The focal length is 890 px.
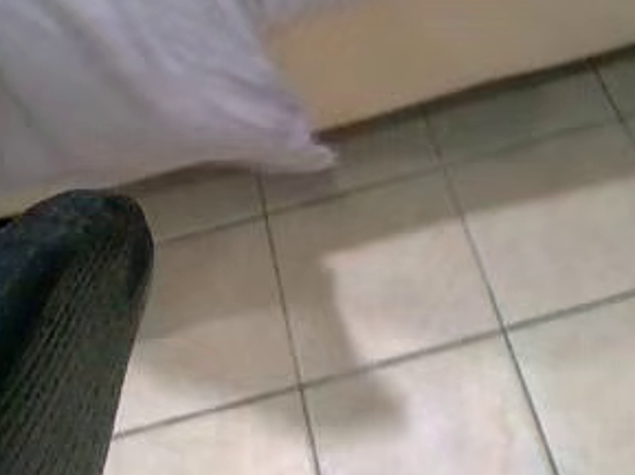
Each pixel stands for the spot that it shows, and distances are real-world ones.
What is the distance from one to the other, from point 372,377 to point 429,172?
213mm

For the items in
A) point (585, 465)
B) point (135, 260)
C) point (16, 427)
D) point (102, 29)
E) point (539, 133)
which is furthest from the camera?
point (539, 133)

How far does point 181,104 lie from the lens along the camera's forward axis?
2.143 feet

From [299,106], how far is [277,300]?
0.236 metres

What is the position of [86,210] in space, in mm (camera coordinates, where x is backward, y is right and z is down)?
(-92, -23, -3)

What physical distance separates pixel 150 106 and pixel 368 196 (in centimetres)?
28.8

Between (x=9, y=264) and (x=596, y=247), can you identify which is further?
(x=596, y=247)

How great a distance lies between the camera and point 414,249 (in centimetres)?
84.7

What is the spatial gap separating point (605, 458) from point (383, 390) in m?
0.191

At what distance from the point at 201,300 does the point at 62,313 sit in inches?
31.03

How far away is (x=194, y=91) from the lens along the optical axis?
643mm

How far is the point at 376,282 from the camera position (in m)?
0.838

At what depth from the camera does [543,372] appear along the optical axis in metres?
0.773

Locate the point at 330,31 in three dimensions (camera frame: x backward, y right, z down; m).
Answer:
(-0.700, 0.010, -0.164)

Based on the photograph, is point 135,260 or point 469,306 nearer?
point 135,260

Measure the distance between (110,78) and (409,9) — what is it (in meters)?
0.240

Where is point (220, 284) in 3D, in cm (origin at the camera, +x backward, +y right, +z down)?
(-86.2, -9.1, 4.4)

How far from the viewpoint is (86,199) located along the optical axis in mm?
95

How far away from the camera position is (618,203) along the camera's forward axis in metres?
0.833

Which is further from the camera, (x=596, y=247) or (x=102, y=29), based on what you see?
(x=596, y=247)

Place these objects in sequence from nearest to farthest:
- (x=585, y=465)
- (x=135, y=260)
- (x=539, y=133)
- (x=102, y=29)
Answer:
(x=135, y=260)
(x=102, y=29)
(x=585, y=465)
(x=539, y=133)

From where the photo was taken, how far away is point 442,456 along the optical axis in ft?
2.480

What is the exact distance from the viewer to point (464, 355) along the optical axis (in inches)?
31.19
